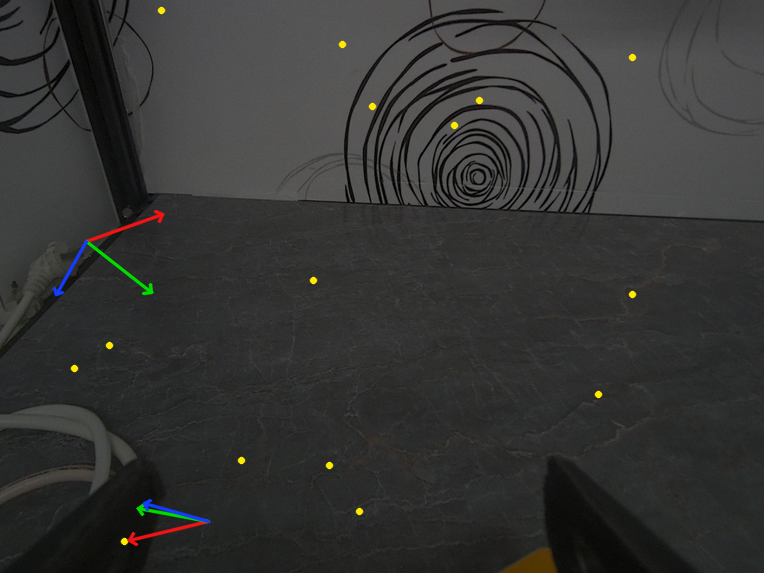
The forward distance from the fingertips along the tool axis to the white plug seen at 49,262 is 27cm.
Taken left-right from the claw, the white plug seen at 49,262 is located 27cm left.
